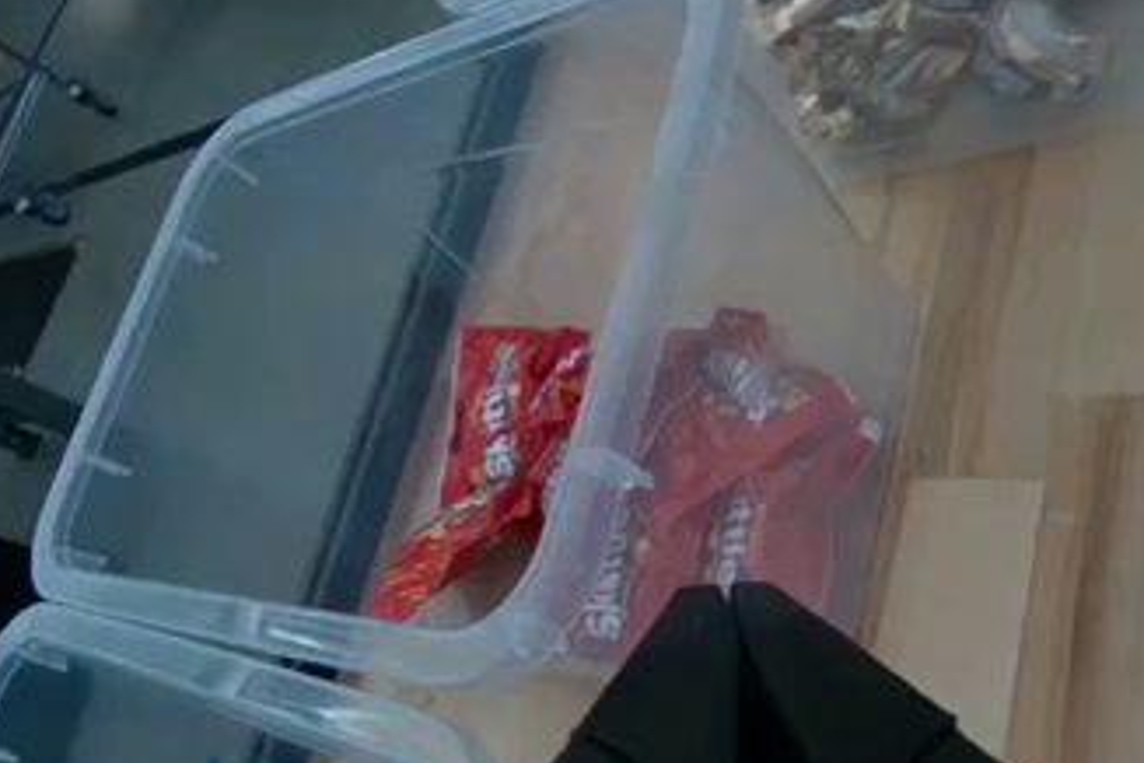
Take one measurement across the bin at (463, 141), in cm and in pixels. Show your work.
True size ≈ 26.7 cm
Edges: (95, 391), (880, 267)
Size in the image = √((880 − 95)² + (391 − 267)²) = 795 px
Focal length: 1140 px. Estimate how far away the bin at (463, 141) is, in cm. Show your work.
Depth = focal length × true size ÷ size in the image = 1140 × 26.7 ÷ 795 = 38.3 cm
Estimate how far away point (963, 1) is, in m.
0.41
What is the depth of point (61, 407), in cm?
262.9
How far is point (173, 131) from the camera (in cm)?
327.1
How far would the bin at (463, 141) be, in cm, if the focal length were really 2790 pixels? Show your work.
Depth = focal length × true size ÷ size in the image = 2790 × 26.7 ÷ 795 = 93.7 cm
